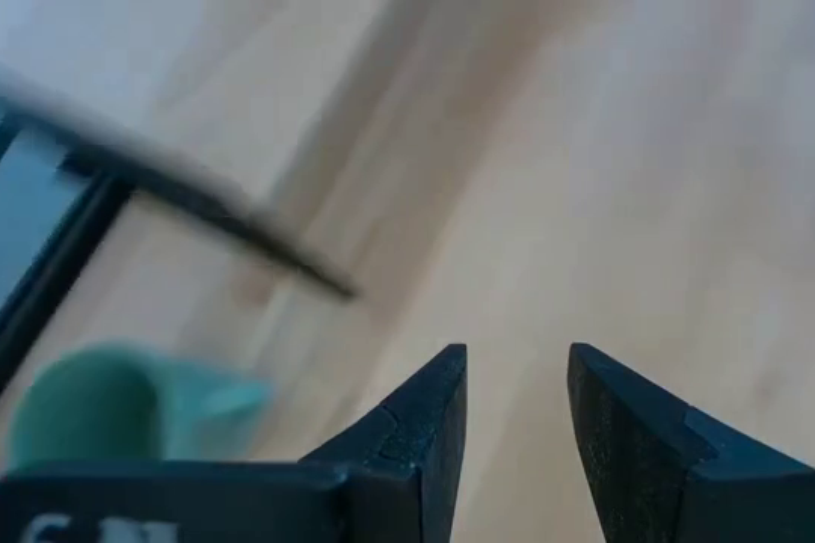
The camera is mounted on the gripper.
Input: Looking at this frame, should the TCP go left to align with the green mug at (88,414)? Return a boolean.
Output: True
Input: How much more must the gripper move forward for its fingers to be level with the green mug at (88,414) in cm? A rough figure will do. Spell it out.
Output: Fifteen centimetres.
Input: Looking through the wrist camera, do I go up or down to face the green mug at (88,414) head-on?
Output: Down.
